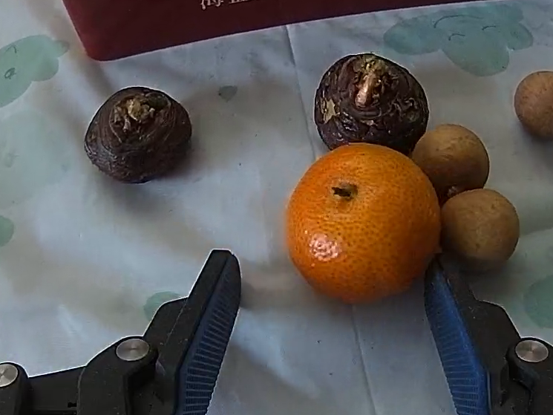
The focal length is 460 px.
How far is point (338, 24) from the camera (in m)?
0.193
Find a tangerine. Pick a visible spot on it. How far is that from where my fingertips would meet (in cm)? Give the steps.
Where the fingertips would meet: pixel (329, 261), depth ≈ 13.1 cm
Tangerine: pixel (362, 214), depth ≈ 10.3 cm
Forward = object depth - fingertip depth = 10.3 - 13.1 = -2.8 cm
Right of the fingertips ≈ 0.8 cm
Down from the fingertips ≈ -1.8 cm
Distance = √(forward² + right² + down²) = √((-2.8)² + 0.8² + (-1.8)²) = 3.4 cm
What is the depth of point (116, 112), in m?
0.138
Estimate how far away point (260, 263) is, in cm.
12.9
